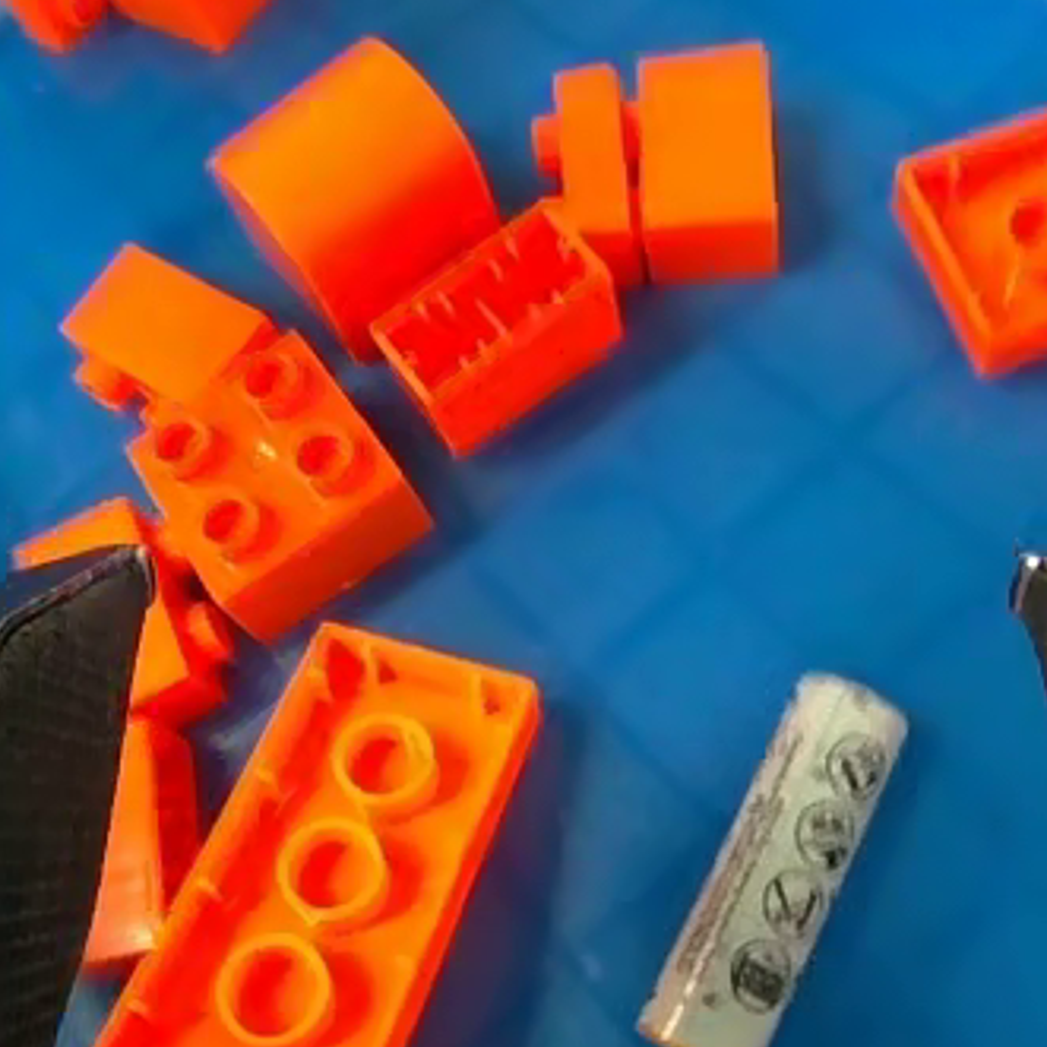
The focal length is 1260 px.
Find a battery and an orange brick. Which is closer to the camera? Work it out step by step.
Battery: at (732, 972), depth ≈ 13.7 cm
Orange brick: at (703, 102), depth ≈ 18.6 cm
Comparison: 13.7 < 18.6
Closer: battery
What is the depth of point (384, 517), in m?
0.17
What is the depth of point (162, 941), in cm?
13.9
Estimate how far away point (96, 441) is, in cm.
20.5
